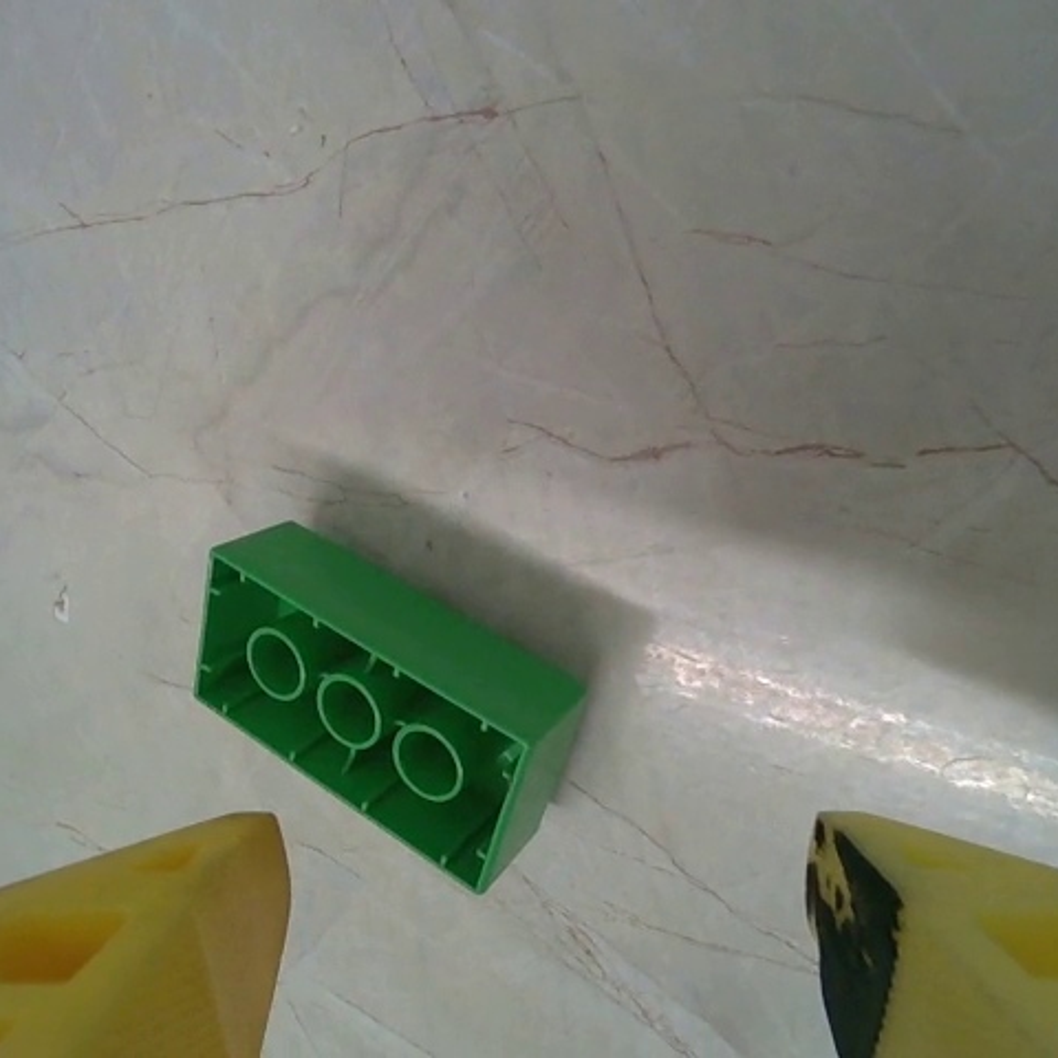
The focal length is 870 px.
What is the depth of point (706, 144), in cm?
11.0
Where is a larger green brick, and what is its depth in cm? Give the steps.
Location: (389, 695)
Edge pixels: (320, 784), (427, 596)
Span in pixels = √((427 - 320)² + (784 - 596)²) = 216 px
True span ≈ 3.7 cm
Distance from the camera = focal length · true span / span in pixels = 870 · 3.7 / 216 = 14.9 cm
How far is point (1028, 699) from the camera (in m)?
0.109
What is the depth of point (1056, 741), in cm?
10.8
